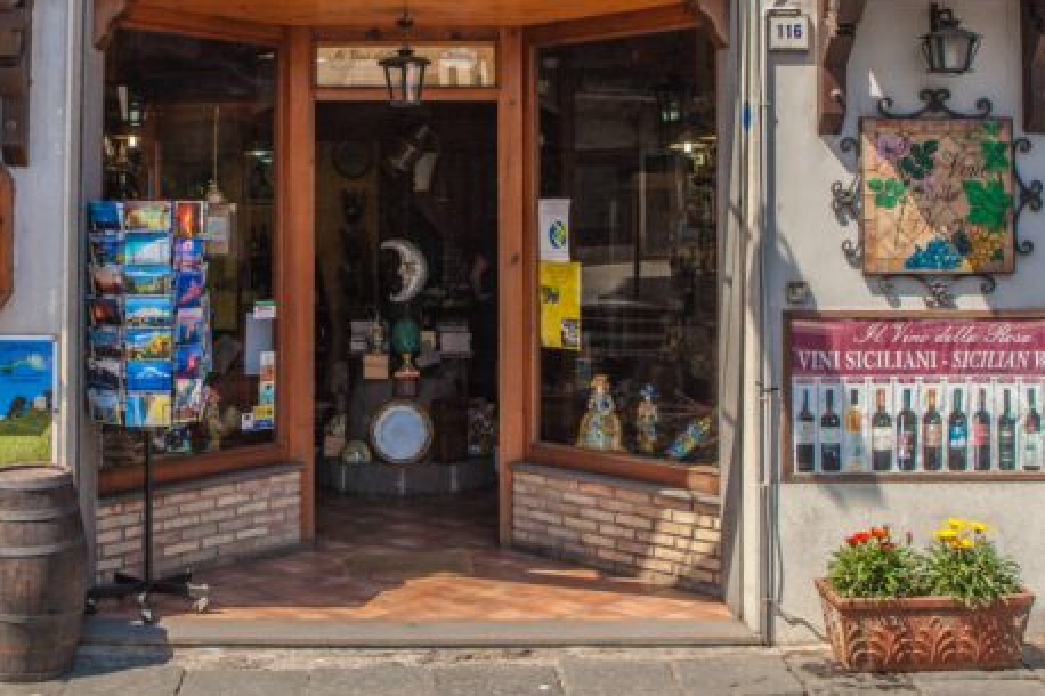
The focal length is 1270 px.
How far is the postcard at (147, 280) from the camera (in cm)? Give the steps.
Endpoints: (124, 280), (172, 280)
Real size ≈ 24.5 cm
Size in the image = 172 − 124 = 48 px
Distance from the camera = focal length × real size ÷ size in the image = 1270 × 24.5 ÷ 48 = 648.2 cm
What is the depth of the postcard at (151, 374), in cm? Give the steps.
Endpoints: (125, 376), (172, 376)
Real size ≈ 24.3 cm
Size in the image = 172 − 125 = 47 px
Distance from the camera = focal length × real size ÷ size in the image = 1270 × 24.3 ÷ 47 = 656.6 cm
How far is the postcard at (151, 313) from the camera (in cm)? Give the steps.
Endpoints: (123, 311), (172, 311)
Real size ≈ 25.3 cm
Size in the image = 172 − 123 = 49 px
Distance from the camera = focal length × real size ÷ size in the image = 1270 × 25.3 ÷ 49 = 655.7 cm
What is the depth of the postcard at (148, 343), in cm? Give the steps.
Endpoints: (125, 344), (173, 343)
Real size ≈ 24.6 cm
Size in the image = √((173 − 125)² + (344 − 343)²) = 48 px
Distance from the camera = focal length × real size ÷ size in the image = 1270 × 24.6 ÷ 48 = 650.9 cm
